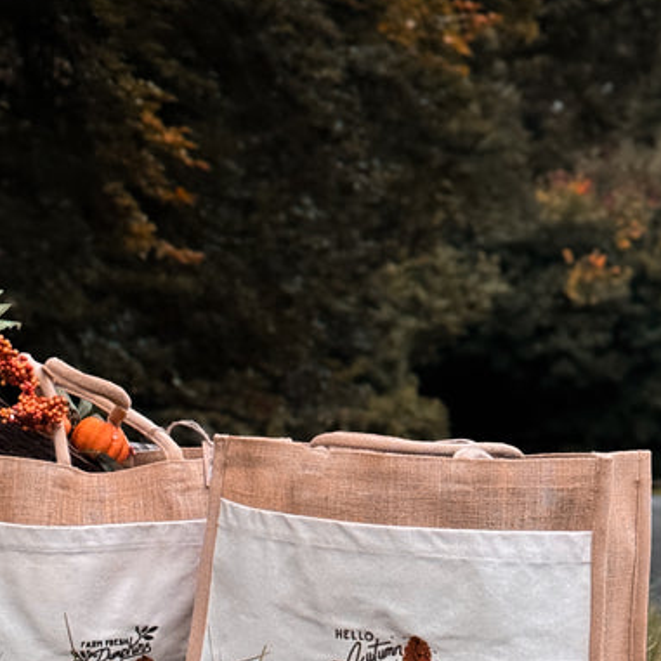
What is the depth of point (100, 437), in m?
3.00
